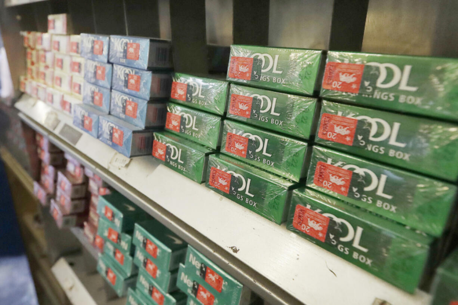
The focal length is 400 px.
Operator: Please compare the blue cigarette pack at (140, 52) and point (362, 130) and say which is nearer to the camera.
Robot: point (362, 130)
Operator: From the camera, how far is point (172, 68)?
Robot: 13.8 in
Operator: what is distance of point (181, 52) to the camera
Robot: 14.0 in
Operator: Point (342, 59) is how far from the camera?
Robot: 9.2 in
Operator: Point (181, 52) and the blue cigarette pack at (140, 52): distance?
Robot: 1.4 in
